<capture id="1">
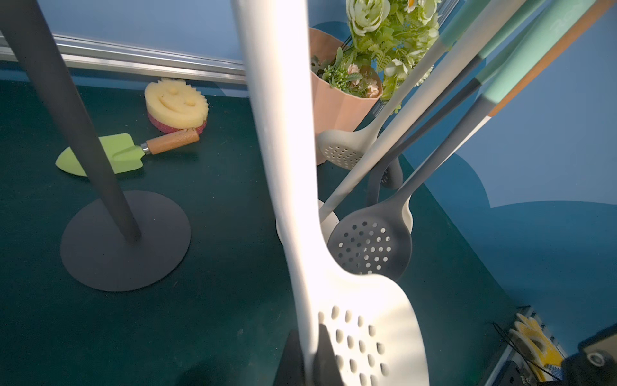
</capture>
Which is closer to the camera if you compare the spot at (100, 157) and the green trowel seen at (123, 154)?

Looks like the spot at (100, 157).

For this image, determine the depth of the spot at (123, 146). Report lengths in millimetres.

Maybe 333 millimetres.

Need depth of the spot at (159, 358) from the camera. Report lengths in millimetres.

That's 243 millimetres.

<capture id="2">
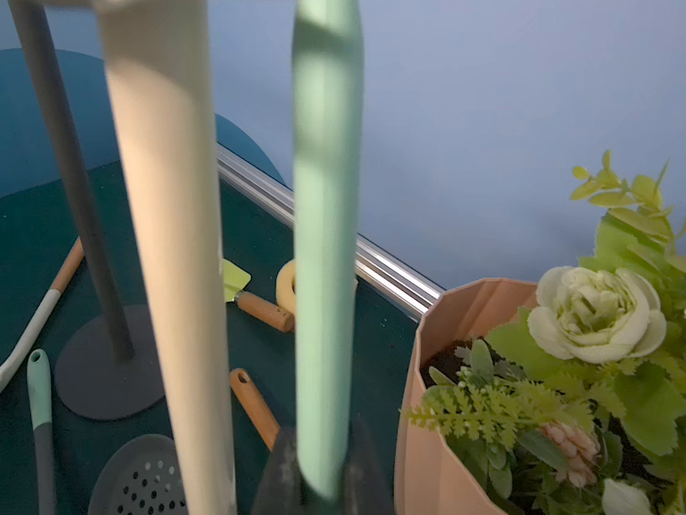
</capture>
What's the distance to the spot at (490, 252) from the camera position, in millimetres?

Estimated at 473 millimetres.

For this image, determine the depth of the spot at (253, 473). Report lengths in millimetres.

Its depth is about 402 millimetres.

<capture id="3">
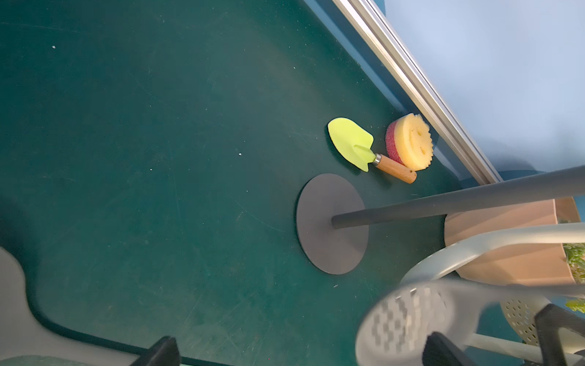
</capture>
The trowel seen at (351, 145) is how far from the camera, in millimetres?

Roughly 402 millimetres.

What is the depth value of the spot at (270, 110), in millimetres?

340 millimetres from the camera.

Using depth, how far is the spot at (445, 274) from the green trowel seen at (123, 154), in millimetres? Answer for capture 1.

662 millimetres or so.

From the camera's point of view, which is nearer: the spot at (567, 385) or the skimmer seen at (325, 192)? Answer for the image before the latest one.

Going with the skimmer seen at (325, 192).

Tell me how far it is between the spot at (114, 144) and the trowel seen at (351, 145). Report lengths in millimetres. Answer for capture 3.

I get 310 millimetres.

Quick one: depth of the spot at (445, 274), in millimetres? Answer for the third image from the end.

499 millimetres from the camera.

